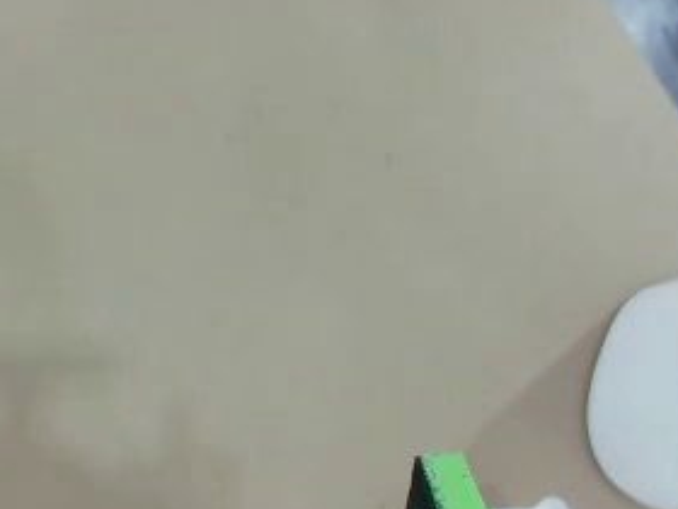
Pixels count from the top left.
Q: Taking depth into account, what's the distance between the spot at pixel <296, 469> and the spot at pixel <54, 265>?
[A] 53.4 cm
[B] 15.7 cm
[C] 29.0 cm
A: [B]
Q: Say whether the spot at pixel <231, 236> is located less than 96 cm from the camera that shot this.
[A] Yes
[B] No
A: [A]
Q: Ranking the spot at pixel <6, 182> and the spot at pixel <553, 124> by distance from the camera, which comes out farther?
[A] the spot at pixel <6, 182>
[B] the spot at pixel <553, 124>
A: [B]
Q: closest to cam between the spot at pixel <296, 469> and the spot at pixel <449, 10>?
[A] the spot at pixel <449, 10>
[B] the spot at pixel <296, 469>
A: [B]
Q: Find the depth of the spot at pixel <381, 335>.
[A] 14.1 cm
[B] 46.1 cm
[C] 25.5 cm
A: [B]
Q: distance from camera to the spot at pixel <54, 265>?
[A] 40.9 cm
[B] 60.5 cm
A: [A]
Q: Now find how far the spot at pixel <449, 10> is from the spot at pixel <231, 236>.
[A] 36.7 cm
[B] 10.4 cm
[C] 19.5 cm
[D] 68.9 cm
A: [C]
